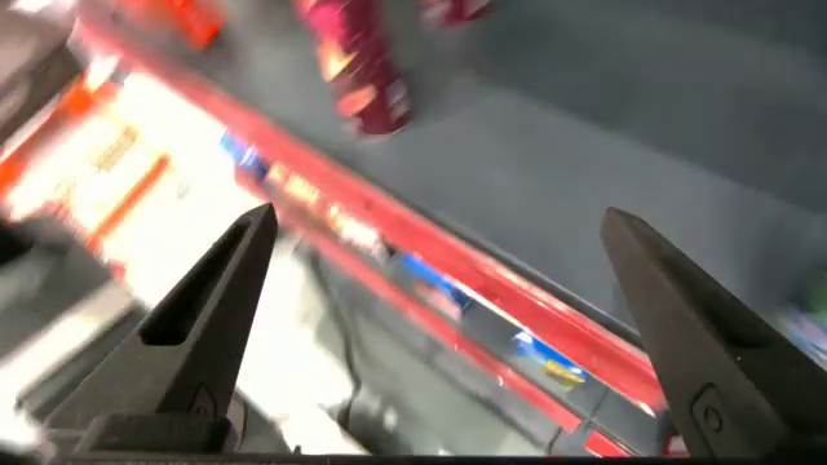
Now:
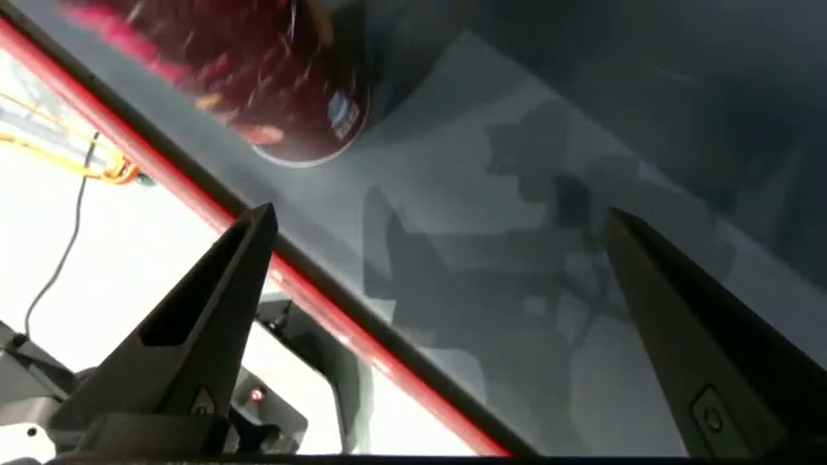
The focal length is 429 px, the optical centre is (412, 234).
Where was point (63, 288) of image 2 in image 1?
hidden
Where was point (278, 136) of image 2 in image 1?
[358, 98]
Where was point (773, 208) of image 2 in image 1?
[657, 111]
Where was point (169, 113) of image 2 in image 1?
[299, 114]
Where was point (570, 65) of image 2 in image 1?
[521, 62]
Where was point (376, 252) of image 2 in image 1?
[414, 166]
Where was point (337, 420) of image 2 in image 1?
out of view
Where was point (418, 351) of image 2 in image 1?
[442, 214]
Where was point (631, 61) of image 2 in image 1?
[556, 55]
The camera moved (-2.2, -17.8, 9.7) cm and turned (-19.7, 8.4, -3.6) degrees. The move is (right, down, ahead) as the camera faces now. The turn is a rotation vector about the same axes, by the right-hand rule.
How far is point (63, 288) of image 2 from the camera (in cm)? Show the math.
Same point in image 1: hidden, so can't triangulate
Estimated depth ≈ 113.2 cm
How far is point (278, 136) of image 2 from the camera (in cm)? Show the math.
Same point in image 1: (358, 98)
Lens distortion: small
Corrected for the turn = (358, 98) rotated by (19.7, -8.4, 3.6) degrees = (290, -108)
Parallax in y = -108 - 136 = -244 px
Pixels from centre = -108 - 234 = -342 px
Depth = (focal length × move down - pixels from centre × move ahead) / parallax = (429 × (-17.8) - (-342) × 9.7) / (-244) = (-7636.2 - (-3317.4)) / (-244) = -4318.8 / (-244) = 17.7 cm
